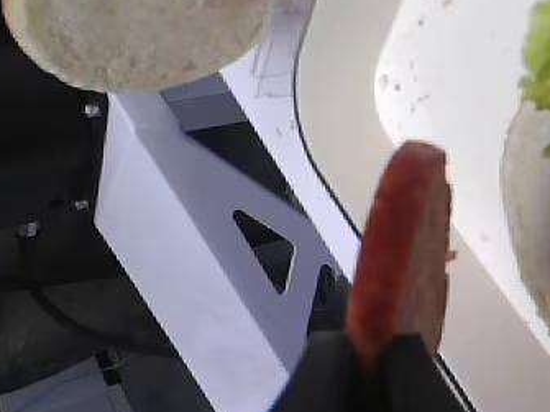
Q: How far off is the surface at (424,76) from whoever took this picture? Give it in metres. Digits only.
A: 0.227
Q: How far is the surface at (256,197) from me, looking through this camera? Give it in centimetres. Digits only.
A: 43.0
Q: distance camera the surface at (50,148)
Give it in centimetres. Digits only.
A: 41.2
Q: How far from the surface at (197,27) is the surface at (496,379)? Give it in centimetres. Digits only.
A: 14.5
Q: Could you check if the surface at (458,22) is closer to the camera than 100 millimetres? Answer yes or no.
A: no
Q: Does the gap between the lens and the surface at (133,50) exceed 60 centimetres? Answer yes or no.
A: no
